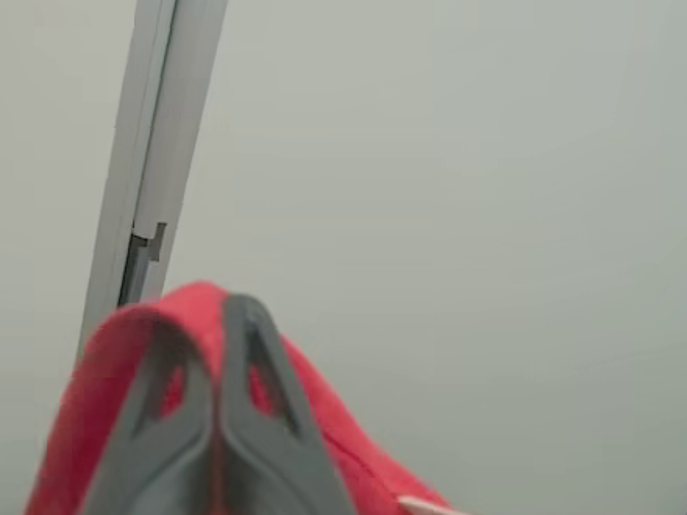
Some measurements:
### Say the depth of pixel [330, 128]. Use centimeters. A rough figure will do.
about 67 centimeters

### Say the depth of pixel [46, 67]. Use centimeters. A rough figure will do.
about 51 centimeters

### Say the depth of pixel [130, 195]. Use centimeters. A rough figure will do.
about 59 centimeters

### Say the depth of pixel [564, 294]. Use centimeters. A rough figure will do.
about 92 centimeters

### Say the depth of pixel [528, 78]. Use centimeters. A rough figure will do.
about 76 centimeters

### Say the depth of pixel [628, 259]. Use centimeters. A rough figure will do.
about 96 centimeters

